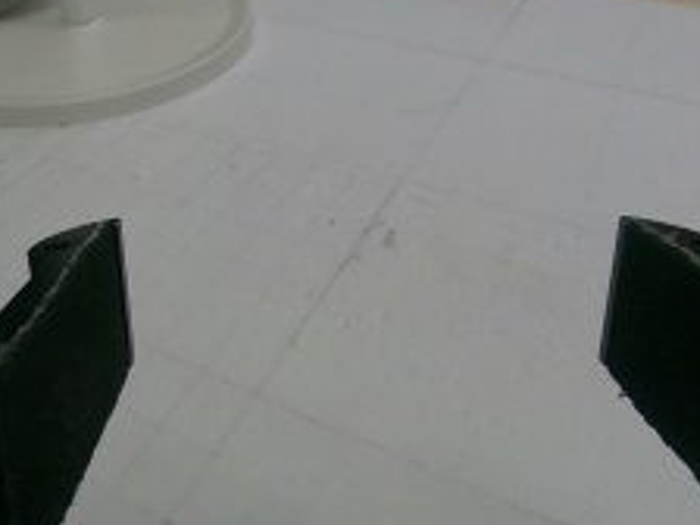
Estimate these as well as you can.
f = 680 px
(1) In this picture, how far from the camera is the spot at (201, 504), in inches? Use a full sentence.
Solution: Measured from the camera, the spot at (201, 504) is 7.4 in away.
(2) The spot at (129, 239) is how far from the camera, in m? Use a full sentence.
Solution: The camera sees the spot at (129, 239) at a depth of 0.268 m.
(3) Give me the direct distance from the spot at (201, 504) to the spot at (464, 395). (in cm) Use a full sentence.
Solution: The distance from the spot at (201, 504) to the spot at (464, 395) is 8.6 cm.
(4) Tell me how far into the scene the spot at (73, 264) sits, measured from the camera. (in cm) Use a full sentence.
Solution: The distance from the camera to the spot at (73, 264) is 8.5 cm.
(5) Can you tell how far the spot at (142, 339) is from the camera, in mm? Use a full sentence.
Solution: The spot at (142, 339) is at a depth of 231 mm.
